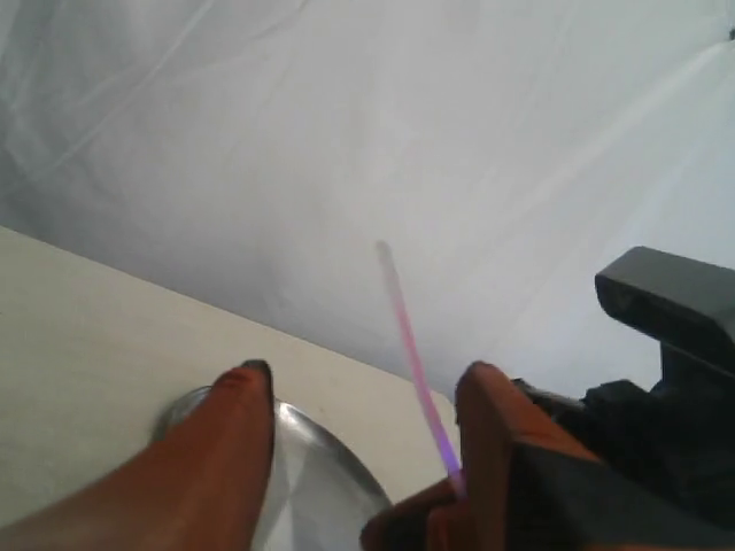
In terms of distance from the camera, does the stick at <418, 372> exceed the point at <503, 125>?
yes
